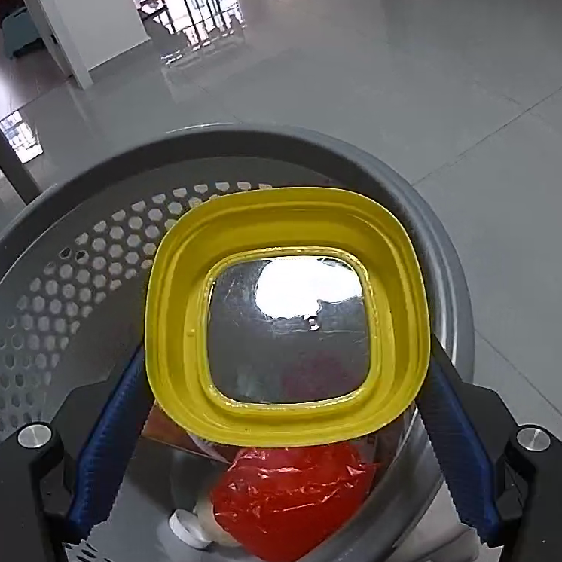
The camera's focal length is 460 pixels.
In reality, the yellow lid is 68 mm wide.
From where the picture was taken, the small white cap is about 323 mm away.
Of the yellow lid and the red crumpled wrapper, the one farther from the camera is the red crumpled wrapper.
